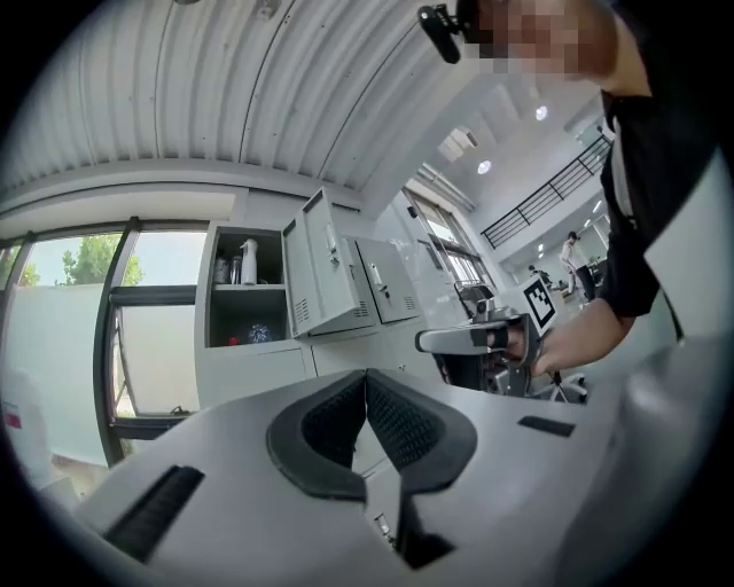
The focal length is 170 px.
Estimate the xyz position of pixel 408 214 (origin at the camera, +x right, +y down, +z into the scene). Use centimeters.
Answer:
(67.3, -116.3, 253.1)

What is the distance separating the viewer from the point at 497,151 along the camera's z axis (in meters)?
3.78

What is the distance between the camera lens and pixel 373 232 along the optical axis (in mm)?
1800

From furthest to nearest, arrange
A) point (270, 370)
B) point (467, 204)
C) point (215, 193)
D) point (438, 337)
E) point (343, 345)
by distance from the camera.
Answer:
1. point (467, 204)
2. point (215, 193)
3. point (343, 345)
4. point (270, 370)
5. point (438, 337)

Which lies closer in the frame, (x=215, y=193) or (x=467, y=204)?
(x=215, y=193)

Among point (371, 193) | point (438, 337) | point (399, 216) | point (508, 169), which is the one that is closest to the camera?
point (438, 337)

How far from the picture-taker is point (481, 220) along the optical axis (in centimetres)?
546.5

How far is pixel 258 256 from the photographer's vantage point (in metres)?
0.71

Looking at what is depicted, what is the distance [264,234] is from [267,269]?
27.6 centimetres

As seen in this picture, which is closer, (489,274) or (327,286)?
(327,286)

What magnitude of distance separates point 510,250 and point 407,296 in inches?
254.45

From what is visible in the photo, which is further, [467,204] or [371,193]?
[467,204]

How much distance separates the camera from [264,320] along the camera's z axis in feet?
2.67

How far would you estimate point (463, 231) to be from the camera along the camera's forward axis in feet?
17.53

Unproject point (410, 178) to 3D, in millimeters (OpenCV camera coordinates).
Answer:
(432, -1084, 1489)

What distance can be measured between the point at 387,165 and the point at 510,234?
19.464ft

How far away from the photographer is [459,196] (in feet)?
16.77

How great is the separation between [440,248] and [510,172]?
455.9 cm

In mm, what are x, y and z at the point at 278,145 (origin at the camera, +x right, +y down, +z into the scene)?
(-722, -1197, 1091)

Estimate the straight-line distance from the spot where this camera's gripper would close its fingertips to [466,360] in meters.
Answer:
0.16

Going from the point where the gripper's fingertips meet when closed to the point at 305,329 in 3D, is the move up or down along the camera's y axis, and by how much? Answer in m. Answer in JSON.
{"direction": "down", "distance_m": 0.063}

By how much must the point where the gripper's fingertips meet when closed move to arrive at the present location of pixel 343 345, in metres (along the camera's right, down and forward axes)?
(-0.081, 0.134, 0.447)

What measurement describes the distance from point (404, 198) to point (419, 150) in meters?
1.60

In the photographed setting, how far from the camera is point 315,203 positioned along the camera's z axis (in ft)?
1.74

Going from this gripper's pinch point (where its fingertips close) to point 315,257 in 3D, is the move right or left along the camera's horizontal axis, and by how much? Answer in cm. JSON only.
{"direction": "left", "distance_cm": 15.2}

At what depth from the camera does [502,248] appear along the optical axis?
16.789 ft

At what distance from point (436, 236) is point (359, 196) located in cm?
226.9
